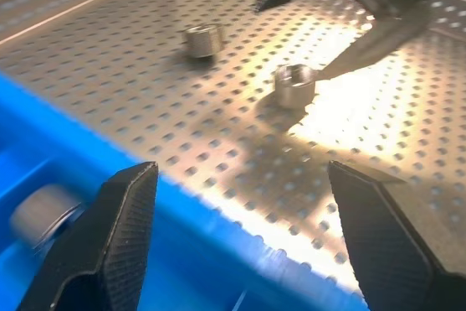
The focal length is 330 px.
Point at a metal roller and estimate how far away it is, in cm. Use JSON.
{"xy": [205, 38], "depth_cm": 27.9}
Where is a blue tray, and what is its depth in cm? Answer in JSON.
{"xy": [235, 294], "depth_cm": 13.7}
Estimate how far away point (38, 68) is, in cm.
26.8
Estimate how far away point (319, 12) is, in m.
0.382
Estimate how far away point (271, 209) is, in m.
0.204
